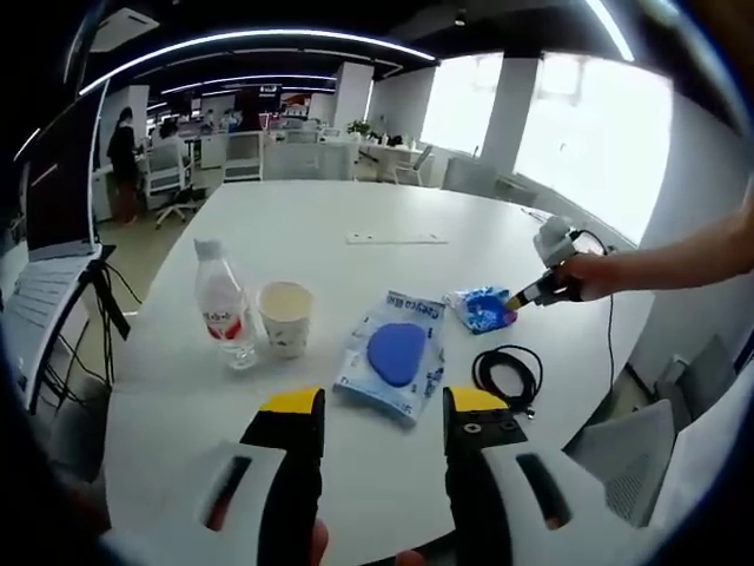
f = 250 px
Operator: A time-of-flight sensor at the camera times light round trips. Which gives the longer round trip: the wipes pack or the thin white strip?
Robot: the thin white strip
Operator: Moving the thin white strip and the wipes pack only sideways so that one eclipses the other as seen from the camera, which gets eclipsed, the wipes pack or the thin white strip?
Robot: the thin white strip
